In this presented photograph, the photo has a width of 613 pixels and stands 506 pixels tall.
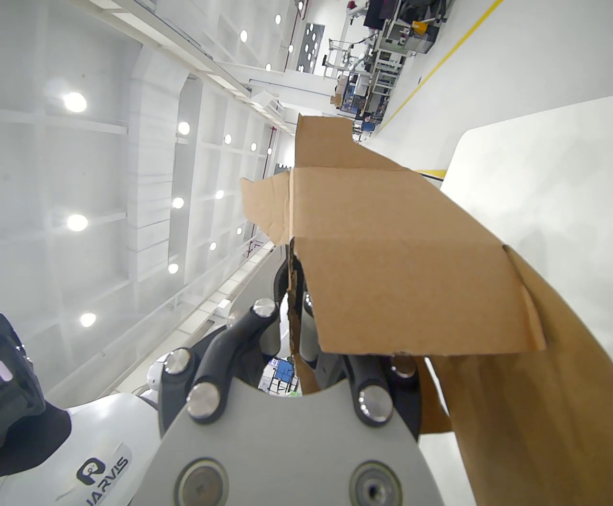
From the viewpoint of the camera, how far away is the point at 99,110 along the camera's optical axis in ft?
10.140

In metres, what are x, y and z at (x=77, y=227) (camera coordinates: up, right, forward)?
(0.120, -3.410, 3.193)

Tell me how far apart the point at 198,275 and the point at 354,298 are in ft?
20.036

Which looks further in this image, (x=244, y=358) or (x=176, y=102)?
(x=176, y=102)

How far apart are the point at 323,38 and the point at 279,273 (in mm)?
7519

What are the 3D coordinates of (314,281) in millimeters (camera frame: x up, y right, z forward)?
(-15, 3, 76)

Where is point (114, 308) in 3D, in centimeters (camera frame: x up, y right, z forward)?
(-129.9, -341.6, 386.8)

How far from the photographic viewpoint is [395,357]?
7.1 centimetres

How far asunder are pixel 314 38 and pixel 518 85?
20.805 ft

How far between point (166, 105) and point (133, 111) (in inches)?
23.70

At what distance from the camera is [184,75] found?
4.008 meters

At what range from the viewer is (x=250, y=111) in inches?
221.48

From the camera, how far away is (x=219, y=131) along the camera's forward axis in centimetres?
499.8

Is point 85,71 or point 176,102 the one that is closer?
point 85,71

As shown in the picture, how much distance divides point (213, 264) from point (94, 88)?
4.124 metres

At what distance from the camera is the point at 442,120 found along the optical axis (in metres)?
1.966

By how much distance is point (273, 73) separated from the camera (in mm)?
4719

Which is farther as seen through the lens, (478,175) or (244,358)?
(478,175)

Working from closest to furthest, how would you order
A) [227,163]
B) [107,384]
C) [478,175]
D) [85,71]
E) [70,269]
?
1. [478,175]
2. [85,71]
3. [70,269]
4. [107,384]
5. [227,163]

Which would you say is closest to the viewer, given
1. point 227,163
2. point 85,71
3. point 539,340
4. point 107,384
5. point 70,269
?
point 539,340

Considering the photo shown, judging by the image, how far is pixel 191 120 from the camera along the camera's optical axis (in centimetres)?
442.5

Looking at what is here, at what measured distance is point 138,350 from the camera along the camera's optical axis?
422.2 centimetres

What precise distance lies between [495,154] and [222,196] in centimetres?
584.7
